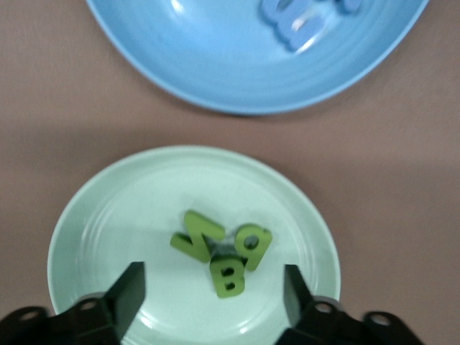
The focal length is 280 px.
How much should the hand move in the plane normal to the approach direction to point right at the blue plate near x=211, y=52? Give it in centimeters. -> Shift 0.2 centimeters to the left and 13.5 centimeters up.
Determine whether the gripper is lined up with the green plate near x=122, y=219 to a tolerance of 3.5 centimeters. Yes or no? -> No
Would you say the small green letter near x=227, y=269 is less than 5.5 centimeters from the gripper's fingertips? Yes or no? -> Yes
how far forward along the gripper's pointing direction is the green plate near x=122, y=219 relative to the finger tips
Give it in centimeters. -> About 3.2 centimeters.
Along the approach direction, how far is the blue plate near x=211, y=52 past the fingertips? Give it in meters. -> 0.013 meters from the fingertips.
